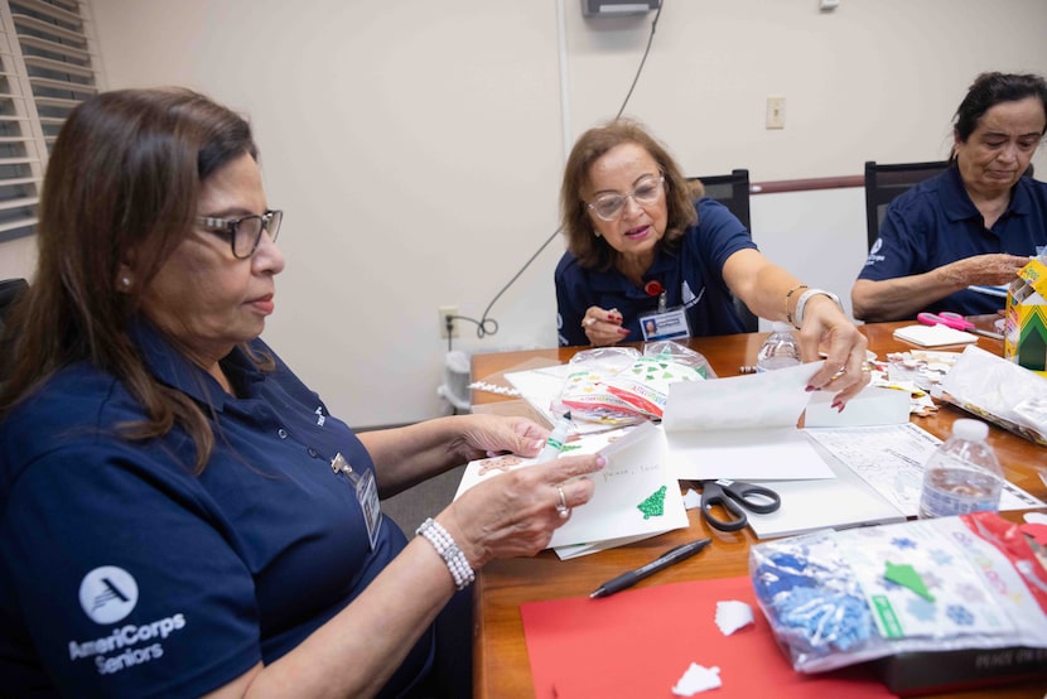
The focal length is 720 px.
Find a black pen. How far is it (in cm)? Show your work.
Position in the image: (650, 568)
Endpoints: (589, 596), (710, 539)
Apparent size = sqrt((710 - 589)^2 + (596 - 539)^2) = 134 px
Actual size: about 10.7 cm
Depth = focal length * actual size / apparent size = 720 * 10.7 / 134 = 57.5 cm
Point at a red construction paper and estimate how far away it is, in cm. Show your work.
Position in the image: (669, 647)
Endpoints: (525, 632), (893, 695)
Apparent size = sqrt((893 - 525)^2 + (695 - 632)^2) = 373 px
Actual size: about 26.6 cm
Depth = focal length * actual size / apparent size = 720 * 26.6 / 373 = 51.3 cm
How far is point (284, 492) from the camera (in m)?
0.580
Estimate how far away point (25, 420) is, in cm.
50.0
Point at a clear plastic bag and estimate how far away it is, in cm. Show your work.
Position in the image: (628, 381)
Endpoints: (560, 399), (707, 361)
Apparent size = sqrt((707 - 560)^2 + (399 - 361)^2) = 152 px
Actual size: about 18.2 cm
Depth = focal length * actual size / apparent size = 720 * 18.2 / 152 = 86.2 cm
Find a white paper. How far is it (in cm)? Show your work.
Position in the image: (616, 491)
Endpoints: (459, 488), (679, 491)
Apparent size = sqrt((679 - 459)^2 + (491 - 488)^2) = 220 px
Actual size: about 19.4 cm
Depth = focal length * actual size / apparent size = 720 * 19.4 / 220 = 63.5 cm
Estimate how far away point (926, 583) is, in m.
0.464
